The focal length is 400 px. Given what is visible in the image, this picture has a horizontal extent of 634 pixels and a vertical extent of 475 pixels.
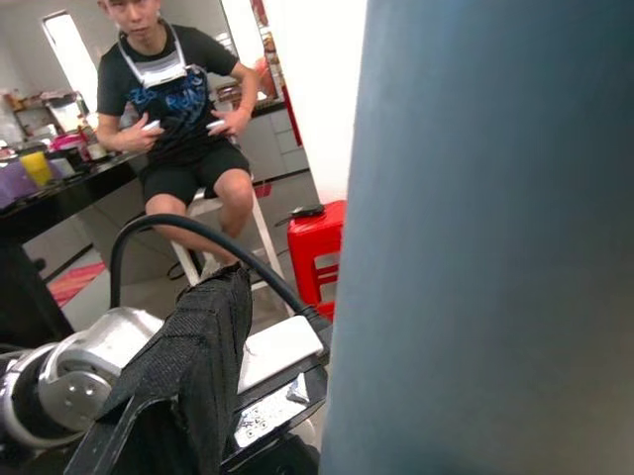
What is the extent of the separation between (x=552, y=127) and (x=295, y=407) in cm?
11.7

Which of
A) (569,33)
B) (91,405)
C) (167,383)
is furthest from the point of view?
(91,405)

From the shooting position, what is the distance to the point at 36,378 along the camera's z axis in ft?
0.808

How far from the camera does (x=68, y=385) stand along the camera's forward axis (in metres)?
0.236

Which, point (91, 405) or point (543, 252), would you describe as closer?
point (543, 252)

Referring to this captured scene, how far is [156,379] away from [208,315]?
0.052 feet

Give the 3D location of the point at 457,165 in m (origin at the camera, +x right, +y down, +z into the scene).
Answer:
(0.011, -0.005, 0.031)

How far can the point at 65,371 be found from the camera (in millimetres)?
237

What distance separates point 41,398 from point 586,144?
301 millimetres

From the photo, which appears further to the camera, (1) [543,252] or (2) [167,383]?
(2) [167,383]

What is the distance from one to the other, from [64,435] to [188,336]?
0.258 m

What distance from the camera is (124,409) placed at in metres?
0.062

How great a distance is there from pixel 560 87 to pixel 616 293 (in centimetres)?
1.7

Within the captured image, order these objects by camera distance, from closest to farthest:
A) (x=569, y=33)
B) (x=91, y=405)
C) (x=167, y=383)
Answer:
(x=569, y=33)
(x=167, y=383)
(x=91, y=405)

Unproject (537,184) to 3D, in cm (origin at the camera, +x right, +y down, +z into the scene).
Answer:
(1.6, -0.4, 3.0)

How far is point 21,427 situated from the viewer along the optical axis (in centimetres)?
25.0

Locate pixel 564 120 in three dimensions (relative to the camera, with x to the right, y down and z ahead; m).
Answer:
(0.017, -0.008, 0.028)

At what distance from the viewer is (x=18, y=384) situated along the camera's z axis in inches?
9.77

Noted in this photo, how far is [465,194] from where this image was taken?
0.031m

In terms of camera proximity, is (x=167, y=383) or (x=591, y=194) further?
(x=167, y=383)

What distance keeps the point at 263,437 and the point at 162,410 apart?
0.227ft

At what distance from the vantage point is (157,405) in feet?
0.198

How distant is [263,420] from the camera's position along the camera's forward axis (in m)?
0.123
